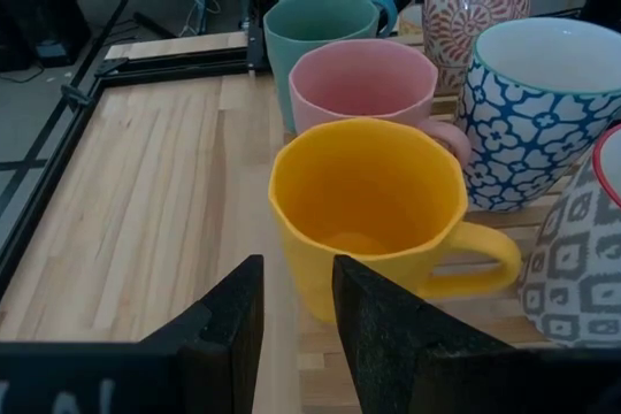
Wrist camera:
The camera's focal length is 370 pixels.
Q1. right of the claw: the yellow-orange ceramic mug at [368, 197]?
A1. yep

Q2. The patterned mug at [579, 282]: how do the jaws need to move on all three axes to get there? Reply in plain English.
A2. 13.0 cm to the right, 3.3 cm down and 5.1 cm forward from the fingertips.

Q3. Is the pink mug at [368, 76] to your left, gripper-wise?
A3. nope

Q4. how far are the fingertips from the blue-patterned mug at [539, 69]? Answer in a sentence.
A4. It measures 22.2 cm.

Q5. Where along the depth axis is the yellow-orange ceramic mug at [368, 197], counting from the camera? Tell me briefly.
A5. 22.5 cm or so.

Q6. How far to go forward till I'm level with the pink mug at [368, 76]? Tell me briefly.
A6. Something like 17.7 cm.

